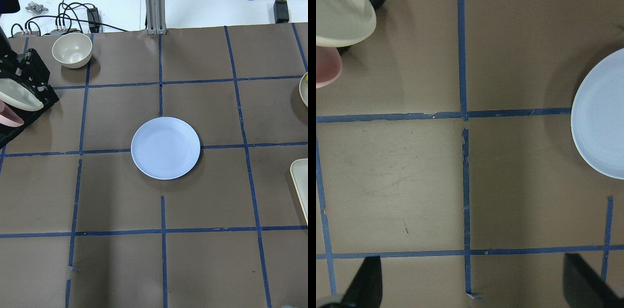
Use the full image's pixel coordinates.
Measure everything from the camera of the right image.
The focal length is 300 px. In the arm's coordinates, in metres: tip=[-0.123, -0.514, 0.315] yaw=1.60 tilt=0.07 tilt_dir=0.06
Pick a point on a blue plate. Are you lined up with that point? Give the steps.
Blue plate: at (618, 123)
Going straight down, the gripper lands at: (455, 154)
Gap right in the picture ≈ 0.256 m
Gap up in the picture ≈ 0.048 m
Picture right, in the arm's axes = (cos(yaw), sin(yaw)) = (cos(1.60), sin(1.60)) = (-0.029, 1.000)
Picture up, in the arm's axes = (-sin(yaw), cos(yaw)) = (-1.000, -0.029)
Move = gap right * picture right + gap up * picture up = 0.256 * (-0.029, 1.000) + 0.048 * (-1.000, -0.029) = (-0.055, 0.255) m
New position = tip + move = (-0.123, -0.514) + (-0.055, 0.255) = (-0.178, -0.259) m
Length of the move = sqrt((-0.055)^2 + 0.255^2) = 0.261 m
Lined up (within 0.02 m)? 0.261 >= 0.02, so no
